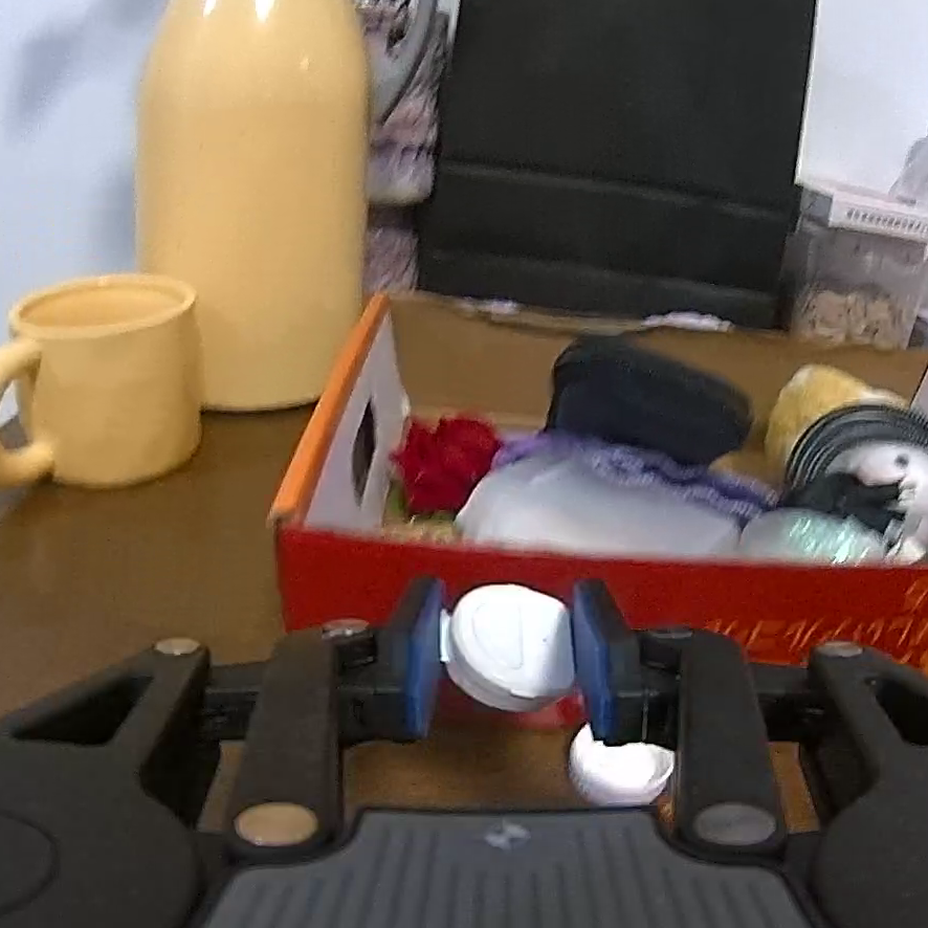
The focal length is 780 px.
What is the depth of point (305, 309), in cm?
40.9
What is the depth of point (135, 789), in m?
0.060
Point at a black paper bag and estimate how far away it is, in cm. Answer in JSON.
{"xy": [625, 84], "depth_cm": 49.6}
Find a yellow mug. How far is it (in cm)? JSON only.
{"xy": [102, 353], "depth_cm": 30.2}
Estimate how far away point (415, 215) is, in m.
0.553
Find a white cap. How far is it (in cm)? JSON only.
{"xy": [509, 637], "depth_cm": 14.0}
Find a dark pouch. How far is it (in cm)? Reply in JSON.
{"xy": [620, 391], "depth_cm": 25.7}
